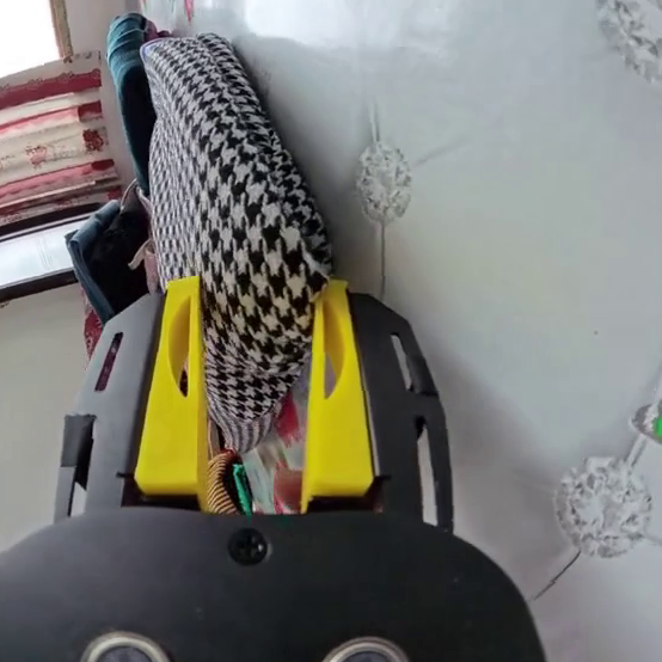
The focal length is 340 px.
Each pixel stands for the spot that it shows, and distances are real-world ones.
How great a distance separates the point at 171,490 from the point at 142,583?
23 millimetres

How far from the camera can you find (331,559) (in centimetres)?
4.9

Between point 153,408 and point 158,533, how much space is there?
0.105 ft

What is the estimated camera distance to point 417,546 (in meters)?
0.05

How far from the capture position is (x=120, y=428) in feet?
0.21

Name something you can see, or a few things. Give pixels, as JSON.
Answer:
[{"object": "jacket", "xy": [224, 181]}, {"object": "bed", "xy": [522, 121]}]

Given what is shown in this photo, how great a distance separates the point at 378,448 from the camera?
0.07 meters

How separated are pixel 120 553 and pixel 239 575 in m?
0.02

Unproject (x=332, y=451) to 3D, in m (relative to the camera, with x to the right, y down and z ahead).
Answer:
(0.001, 0.026, 0.072)

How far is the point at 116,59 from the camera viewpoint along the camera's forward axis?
1.207 feet

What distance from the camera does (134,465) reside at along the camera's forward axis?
0.194ft

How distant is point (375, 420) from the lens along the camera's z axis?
0.257 feet

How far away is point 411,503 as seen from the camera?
0.216ft

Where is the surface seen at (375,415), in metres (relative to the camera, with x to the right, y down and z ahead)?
(0.011, 0.020, 0.079)

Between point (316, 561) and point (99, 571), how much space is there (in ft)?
0.11
